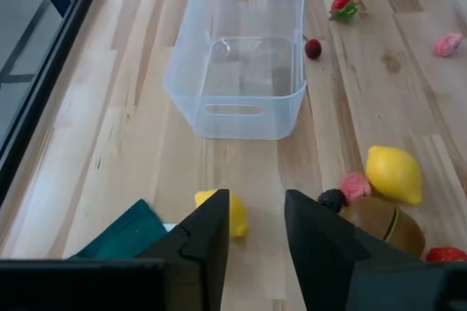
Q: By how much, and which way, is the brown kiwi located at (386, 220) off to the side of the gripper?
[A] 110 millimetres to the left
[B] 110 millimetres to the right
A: B
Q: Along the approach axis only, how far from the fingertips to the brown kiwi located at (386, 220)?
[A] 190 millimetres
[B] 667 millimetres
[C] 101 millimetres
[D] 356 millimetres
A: C
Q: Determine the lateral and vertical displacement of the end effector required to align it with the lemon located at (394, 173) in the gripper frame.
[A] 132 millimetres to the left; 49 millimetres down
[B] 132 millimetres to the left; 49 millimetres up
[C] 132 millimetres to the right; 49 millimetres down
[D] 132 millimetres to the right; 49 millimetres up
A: C
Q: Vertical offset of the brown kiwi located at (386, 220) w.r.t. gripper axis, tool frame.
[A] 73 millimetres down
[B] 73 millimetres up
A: A
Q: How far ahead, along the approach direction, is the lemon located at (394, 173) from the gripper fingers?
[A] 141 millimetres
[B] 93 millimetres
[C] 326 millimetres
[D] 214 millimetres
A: A
